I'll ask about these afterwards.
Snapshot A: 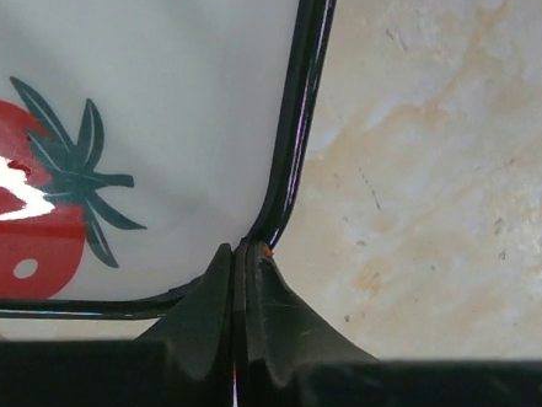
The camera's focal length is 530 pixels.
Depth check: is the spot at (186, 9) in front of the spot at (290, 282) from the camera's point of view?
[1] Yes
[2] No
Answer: 1
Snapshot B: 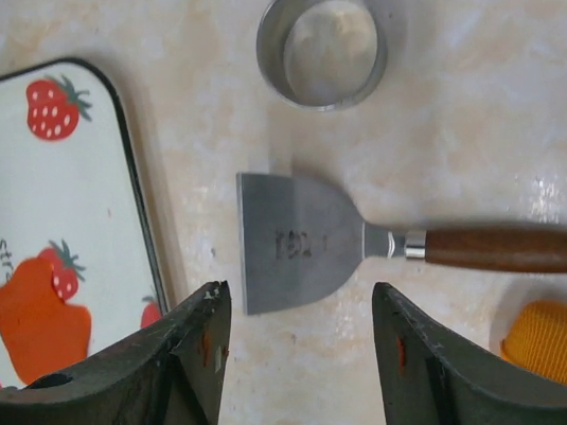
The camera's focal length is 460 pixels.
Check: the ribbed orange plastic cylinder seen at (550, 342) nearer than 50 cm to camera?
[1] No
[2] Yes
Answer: 2
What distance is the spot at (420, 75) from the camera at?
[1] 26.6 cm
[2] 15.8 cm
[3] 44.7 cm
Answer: 1
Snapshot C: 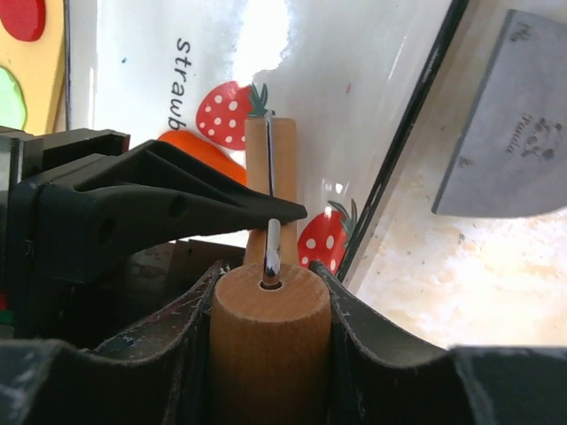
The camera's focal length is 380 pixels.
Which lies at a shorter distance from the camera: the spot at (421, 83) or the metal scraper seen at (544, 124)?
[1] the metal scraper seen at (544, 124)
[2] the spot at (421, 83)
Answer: 1
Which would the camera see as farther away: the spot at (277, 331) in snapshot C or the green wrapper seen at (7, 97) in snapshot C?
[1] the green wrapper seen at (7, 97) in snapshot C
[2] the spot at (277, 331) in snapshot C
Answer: 1
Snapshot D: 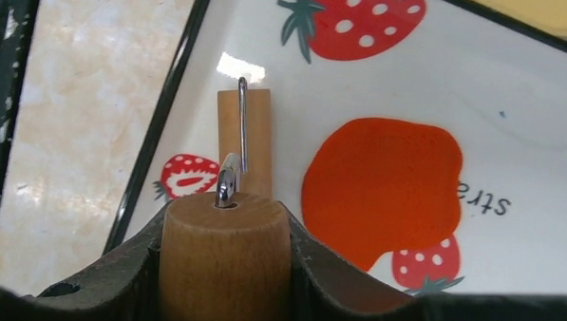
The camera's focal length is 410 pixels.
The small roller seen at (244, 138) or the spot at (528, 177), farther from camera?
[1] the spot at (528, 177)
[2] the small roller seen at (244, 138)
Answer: 1
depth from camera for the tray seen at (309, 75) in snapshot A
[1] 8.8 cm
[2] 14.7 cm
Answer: 2
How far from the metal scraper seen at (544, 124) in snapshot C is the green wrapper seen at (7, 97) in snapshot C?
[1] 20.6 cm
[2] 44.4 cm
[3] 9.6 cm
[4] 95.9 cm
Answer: 2
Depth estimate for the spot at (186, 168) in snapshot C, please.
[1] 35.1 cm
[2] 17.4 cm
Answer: 2
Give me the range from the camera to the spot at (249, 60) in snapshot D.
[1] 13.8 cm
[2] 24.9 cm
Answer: 2
